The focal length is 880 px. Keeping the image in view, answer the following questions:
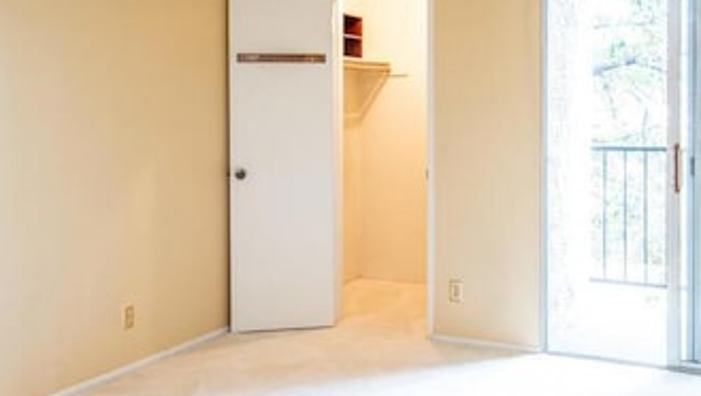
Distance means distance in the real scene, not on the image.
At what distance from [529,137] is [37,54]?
2.56m

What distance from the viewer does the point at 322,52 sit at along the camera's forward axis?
5.31 meters

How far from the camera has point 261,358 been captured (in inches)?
187

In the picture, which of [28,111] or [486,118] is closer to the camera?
[28,111]

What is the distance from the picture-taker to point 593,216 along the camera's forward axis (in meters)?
4.92

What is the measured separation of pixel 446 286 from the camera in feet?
16.9

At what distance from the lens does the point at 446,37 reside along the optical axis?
5.05 metres

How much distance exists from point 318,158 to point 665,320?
7.18ft

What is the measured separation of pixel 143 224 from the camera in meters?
4.65

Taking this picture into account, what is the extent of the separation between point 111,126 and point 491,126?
206cm

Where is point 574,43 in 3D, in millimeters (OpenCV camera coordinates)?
(1219, -840, 4780)

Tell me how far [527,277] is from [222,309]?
1829 mm

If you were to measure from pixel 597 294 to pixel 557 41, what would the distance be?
1.47m

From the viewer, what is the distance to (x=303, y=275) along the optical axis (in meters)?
5.39

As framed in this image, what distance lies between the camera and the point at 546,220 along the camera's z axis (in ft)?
15.9

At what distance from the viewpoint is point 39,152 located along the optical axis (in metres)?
3.95

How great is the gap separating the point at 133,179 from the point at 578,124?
94.8 inches

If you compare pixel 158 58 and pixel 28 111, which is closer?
pixel 28 111

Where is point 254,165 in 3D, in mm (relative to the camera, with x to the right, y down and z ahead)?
(-578, -198, 5314)

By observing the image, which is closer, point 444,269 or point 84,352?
point 84,352

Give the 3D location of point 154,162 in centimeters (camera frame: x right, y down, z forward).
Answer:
(-105, -19, 470)
